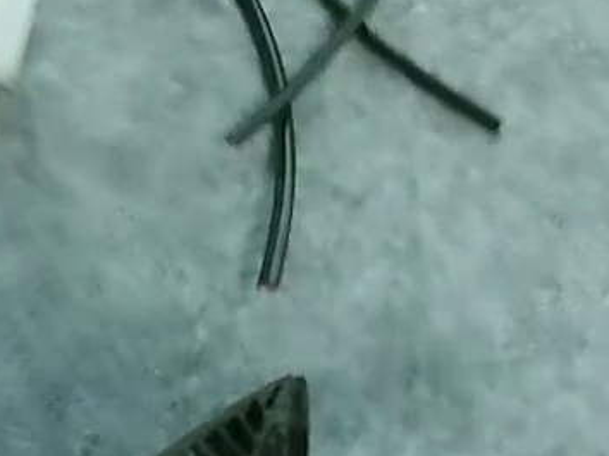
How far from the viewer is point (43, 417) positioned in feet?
0.531

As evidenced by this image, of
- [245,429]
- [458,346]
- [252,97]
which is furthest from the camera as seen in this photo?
[252,97]

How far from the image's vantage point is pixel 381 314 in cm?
17.0

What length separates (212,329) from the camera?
168mm

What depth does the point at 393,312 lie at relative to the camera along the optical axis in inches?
6.69

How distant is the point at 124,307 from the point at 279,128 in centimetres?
5.4

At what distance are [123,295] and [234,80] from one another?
59 mm

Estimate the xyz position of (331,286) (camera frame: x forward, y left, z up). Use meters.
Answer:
(0.172, -0.006, -0.013)

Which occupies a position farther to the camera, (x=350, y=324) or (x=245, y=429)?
(x=350, y=324)

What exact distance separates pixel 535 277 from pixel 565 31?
2.70 inches

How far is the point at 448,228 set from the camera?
0.177 m

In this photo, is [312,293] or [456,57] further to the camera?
[456,57]

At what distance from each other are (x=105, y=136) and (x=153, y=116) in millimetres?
12

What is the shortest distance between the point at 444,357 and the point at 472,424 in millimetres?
15

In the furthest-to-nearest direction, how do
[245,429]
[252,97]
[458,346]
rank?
[252,97] → [458,346] → [245,429]

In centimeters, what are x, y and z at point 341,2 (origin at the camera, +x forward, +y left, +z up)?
(19.8, -0.9, 5.7)

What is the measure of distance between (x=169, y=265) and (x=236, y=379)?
3.0cm

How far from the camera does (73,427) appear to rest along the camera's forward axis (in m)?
0.161

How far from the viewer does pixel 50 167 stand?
0.599ft

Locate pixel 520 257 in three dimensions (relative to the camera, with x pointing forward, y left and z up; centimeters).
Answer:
(17.5, -5.0, -0.7)

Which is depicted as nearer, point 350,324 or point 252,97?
point 350,324

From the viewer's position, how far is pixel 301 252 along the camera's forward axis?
175mm

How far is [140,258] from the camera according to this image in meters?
0.174
